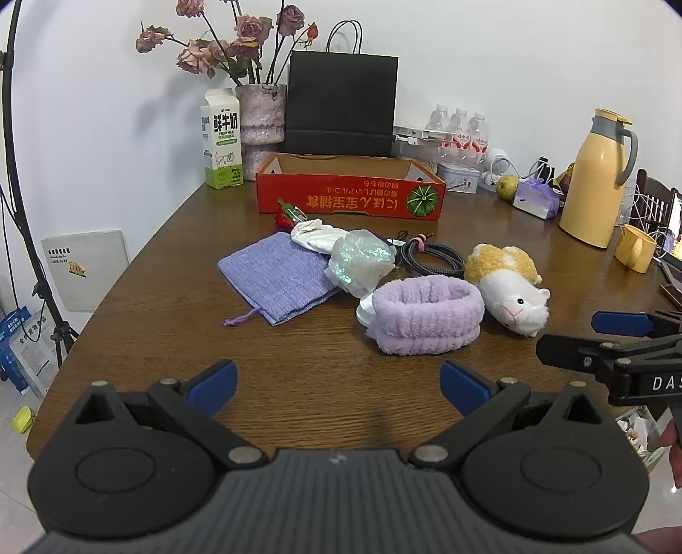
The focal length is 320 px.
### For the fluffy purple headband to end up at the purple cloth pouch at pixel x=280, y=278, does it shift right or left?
left

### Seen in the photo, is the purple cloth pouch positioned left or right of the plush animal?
left

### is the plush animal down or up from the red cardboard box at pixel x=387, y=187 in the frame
down

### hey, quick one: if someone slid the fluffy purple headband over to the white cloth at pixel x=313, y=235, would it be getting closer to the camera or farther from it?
farther

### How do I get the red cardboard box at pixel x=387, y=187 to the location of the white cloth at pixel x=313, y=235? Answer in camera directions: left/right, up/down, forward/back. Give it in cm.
left: 10.9, down: 10.5 and back: 14.8

